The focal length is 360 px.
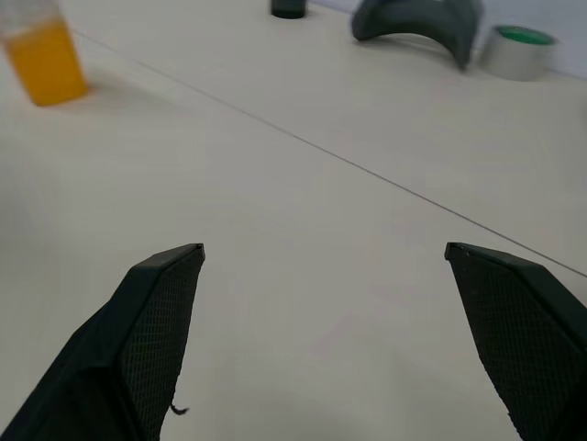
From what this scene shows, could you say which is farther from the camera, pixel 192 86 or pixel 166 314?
pixel 192 86

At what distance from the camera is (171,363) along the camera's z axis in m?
0.076

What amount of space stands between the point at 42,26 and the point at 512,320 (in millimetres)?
396

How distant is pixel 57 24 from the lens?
0.314 m

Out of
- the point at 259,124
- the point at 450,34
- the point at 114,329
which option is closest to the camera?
the point at 114,329

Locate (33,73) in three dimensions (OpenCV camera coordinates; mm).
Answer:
(-230, -135, 317)

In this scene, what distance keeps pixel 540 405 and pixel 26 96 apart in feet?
1.412

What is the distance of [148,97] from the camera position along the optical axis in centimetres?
35.5

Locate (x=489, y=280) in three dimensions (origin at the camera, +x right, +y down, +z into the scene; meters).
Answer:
(0.045, 0.013, 0.082)

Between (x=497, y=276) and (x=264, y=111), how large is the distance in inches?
12.11

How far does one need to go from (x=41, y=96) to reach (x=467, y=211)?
383 mm

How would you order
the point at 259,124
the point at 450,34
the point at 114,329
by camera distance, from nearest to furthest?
the point at 114,329
the point at 259,124
the point at 450,34

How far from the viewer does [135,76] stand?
38.3 cm

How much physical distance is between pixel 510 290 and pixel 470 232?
194 mm

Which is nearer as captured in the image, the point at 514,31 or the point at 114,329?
the point at 114,329

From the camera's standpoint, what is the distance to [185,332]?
0.287 feet

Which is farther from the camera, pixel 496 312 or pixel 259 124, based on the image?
pixel 259 124

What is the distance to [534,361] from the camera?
2.63 inches

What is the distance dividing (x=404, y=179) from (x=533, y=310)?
23.3 cm

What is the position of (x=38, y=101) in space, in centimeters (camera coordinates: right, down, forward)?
(-23.5, -11.4, 33.0)

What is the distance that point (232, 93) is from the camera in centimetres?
37.4

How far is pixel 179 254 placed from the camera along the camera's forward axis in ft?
0.286

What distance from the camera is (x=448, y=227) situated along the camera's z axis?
254 mm
